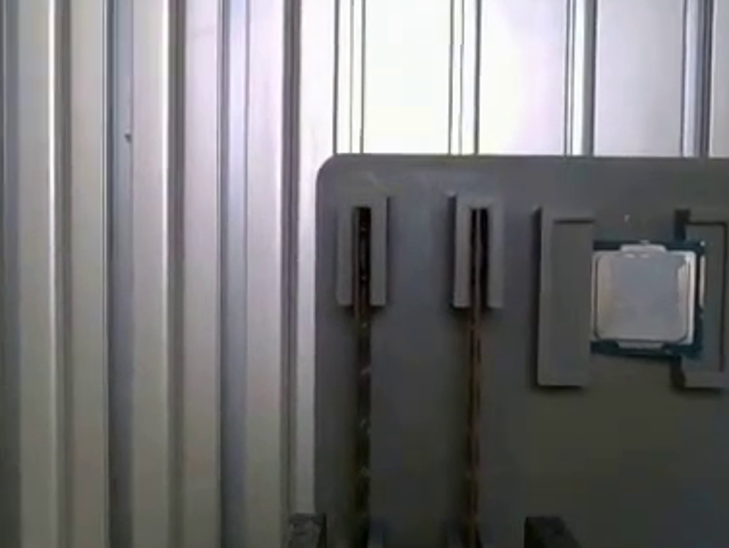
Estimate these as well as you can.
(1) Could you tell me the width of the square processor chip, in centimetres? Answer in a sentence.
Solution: The estimated width of the square processor chip is 3.4 cm.
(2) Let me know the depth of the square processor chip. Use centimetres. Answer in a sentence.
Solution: The distance from the camera to the square processor chip is 24.5 cm.
